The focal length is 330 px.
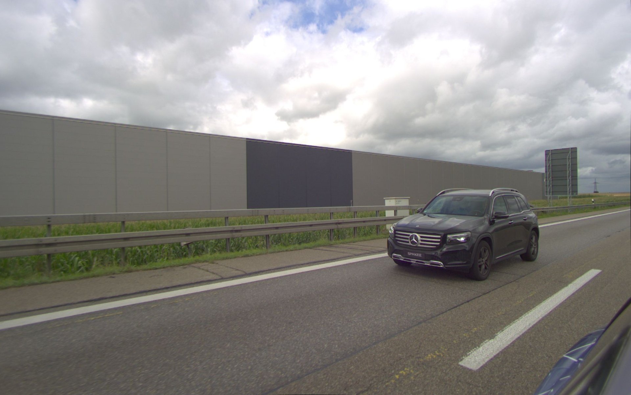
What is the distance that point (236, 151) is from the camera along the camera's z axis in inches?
2449

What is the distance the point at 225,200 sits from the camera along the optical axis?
6050cm

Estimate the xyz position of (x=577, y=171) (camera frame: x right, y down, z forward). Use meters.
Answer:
(33.01, -2.68, 40.48)

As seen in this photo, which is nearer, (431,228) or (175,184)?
(431,228)

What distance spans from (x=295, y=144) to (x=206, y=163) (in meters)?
20.4

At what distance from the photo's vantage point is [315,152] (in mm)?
74644

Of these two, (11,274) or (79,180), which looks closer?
(11,274)

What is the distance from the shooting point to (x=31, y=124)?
43.5 meters

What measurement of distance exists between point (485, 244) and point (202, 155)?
5716 centimetres

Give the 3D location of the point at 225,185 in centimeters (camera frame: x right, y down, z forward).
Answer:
(-1596, -142, 6061)

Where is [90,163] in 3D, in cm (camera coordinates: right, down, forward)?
(-3213, -420, 4757)

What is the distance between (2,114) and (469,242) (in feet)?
185

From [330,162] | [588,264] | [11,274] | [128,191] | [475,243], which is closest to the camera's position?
[475,243]

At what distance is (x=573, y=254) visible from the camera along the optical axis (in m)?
8.26

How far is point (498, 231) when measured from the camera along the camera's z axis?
6.12 metres

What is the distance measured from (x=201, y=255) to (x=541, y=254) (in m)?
12.8

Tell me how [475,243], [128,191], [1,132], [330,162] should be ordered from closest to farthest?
[475,243]
[1,132]
[128,191]
[330,162]

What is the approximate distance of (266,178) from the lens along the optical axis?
66.1m

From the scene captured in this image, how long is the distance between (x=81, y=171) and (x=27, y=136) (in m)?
7.19

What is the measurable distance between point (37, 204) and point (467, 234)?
5475cm

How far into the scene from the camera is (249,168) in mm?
64039

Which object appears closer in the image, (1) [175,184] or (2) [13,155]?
(2) [13,155]

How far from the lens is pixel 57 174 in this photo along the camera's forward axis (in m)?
45.1
